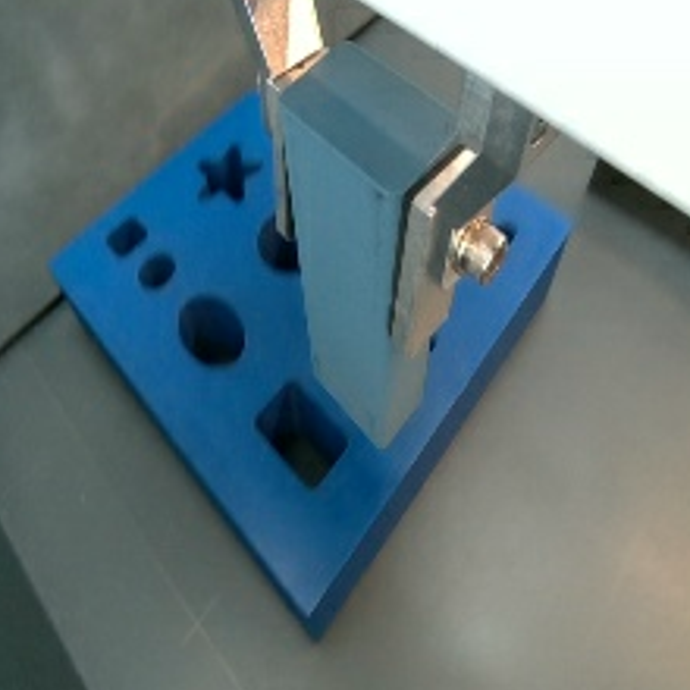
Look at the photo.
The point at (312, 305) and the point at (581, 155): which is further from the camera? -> The point at (581, 155).
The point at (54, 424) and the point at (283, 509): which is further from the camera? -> The point at (54, 424).
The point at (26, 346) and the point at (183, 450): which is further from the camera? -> The point at (26, 346).
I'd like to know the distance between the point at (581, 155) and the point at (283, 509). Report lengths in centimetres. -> 32.8 cm.
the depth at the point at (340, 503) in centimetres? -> 22.5 cm.
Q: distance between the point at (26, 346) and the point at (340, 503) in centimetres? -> 24.7 cm.
